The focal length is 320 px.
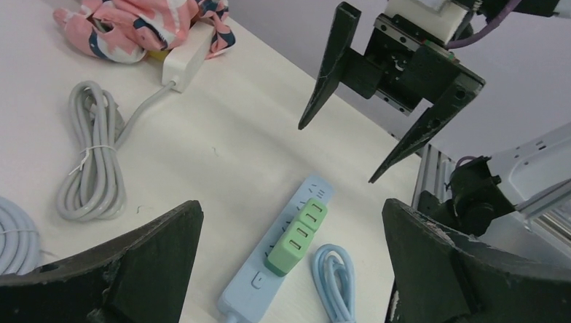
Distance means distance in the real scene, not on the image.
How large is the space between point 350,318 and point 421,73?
0.257 meters

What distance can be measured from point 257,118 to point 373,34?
273 mm

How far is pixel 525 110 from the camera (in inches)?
25.47

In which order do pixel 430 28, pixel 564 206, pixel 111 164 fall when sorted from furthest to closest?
pixel 564 206 → pixel 111 164 → pixel 430 28

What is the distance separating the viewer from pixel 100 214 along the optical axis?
301 mm

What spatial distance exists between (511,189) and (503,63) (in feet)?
1.160

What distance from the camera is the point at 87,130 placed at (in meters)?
0.347

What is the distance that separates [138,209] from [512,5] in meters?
0.405

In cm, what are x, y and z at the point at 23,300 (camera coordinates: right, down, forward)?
(-4.3, 2.3, 5.3)

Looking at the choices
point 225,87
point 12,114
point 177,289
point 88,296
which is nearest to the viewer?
point 88,296

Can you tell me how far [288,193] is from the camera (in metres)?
0.449

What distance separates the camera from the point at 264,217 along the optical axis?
403mm

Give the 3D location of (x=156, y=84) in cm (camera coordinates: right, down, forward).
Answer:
(-19.2, -11.5, 47.8)

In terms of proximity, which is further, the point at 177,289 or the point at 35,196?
the point at 35,196

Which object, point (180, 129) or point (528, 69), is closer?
point (180, 129)

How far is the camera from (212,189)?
39.7 centimetres

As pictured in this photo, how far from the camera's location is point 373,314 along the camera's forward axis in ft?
1.237

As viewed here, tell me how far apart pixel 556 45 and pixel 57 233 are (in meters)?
0.822

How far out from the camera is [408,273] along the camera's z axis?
0.374 ft

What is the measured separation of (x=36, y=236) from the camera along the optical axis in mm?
257

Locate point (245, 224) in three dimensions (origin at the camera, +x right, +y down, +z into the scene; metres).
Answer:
(-0.049, 0.077, 0.383)

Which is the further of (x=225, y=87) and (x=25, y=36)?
(x=225, y=87)

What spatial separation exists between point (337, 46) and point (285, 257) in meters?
0.205
